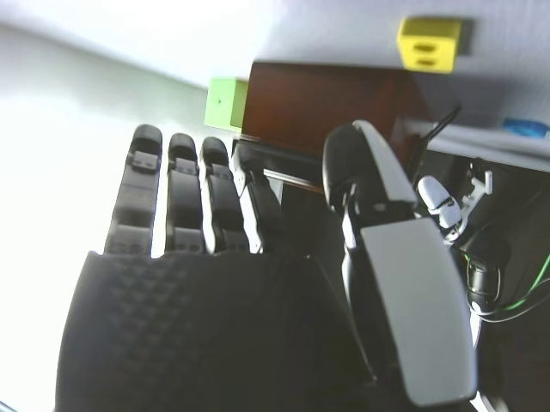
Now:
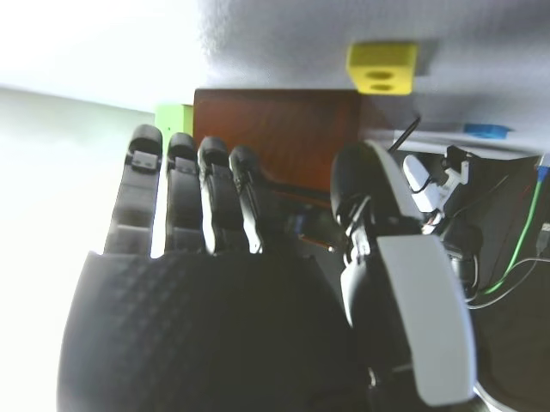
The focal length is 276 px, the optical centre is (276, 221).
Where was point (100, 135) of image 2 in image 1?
[154, 103]
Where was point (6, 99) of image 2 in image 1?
[78, 61]
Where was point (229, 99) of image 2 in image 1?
[282, 72]
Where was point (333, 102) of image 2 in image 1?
[379, 79]
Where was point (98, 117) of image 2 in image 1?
[154, 86]
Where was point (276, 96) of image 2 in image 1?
[326, 71]
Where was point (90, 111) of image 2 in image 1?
[148, 80]
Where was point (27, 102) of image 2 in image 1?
[95, 65]
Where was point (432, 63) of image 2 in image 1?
[474, 41]
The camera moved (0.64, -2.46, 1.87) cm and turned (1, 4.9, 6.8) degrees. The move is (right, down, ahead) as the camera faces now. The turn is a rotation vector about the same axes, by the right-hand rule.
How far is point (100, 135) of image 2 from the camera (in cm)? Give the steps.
Same point in image 1: (154, 103)
Lens distortion: small
Without the rotation = (154, 103) rotated by (-1, -4.9, -6.8) degrees = (112, 121)
Parallax in y = 121 − 135 = -14 px
Pixels from centre = 121 − 221 = -100 px
Depth = (focal length × move down − pixels from centre × move ahead) ÷ parallax = (276 × (-2.46) − (-100) × 1.87) ÷ (-14) = (-678.96 − (-187)) ÷ (-14) = -491.96 ÷ (-14) = 35.1 cm
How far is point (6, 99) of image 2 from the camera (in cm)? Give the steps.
Same point in image 1: (78, 61)
Lens distortion: too large to triangulate
Depth by eye ≈ 26.9 cm
